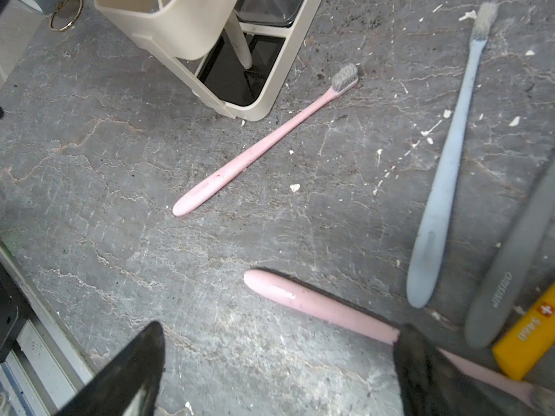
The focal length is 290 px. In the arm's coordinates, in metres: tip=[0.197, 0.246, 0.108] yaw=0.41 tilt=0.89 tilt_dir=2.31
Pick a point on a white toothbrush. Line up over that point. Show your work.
White toothbrush: at (430, 241)
Where the gripper would land: (340, 314)
Error right in the image ~ 0.056 m
Error up in the image ~ 0.039 m
Image right, in the arm's axes = (cos(yaw), sin(yaw)) = (cos(0.41), sin(0.41)) = (0.917, 0.399)
Image up, in the arm's axes = (-sin(yaw), cos(yaw)) = (-0.399, 0.917)
Move = error right * image right + error up * image up = 0.056 * (0.917, 0.399) + 0.039 * (-0.399, 0.917) = (0.036, 0.058) m
Goal = tip + move = (0.197, 0.246) + (0.036, 0.058) = (0.233, 0.304) m
Distance to move = sqrt(0.036**2 + 0.058**2) = 0.068 m
Lined up to begin with (within 0.02 m)? 0.068 >= 0.02, so no
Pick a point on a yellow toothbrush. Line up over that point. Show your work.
Yellow toothbrush: at (526, 342)
Where the gripper would land: (340, 314)
Error right in the image ~ 0.091 m
Error up in the image ~ -0.008 m
Image right, in the arm's axes = (cos(yaw), sin(yaw)) = (cos(0.41), sin(0.41)) = (0.917, 0.399)
Image up, in the arm's axes = (-sin(yaw), cos(yaw)) = (-0.399, 0.917)
Move = error right * image right + error up * image up = 0.091 * (0.917, 0.399) + (-0.008) * (-0.399, 0.917) = (0.087, 0.029) m
Goal = tip + move = (0.197, 0.246) + (0.087, 0.029) = (0.284, 0.275) m
Distance to move = sqrt(0.087**2 + 0.029**2) = 0.092 m
Lined up to begin with (within 0.02 m)? 0.092 >= 0.02, so no
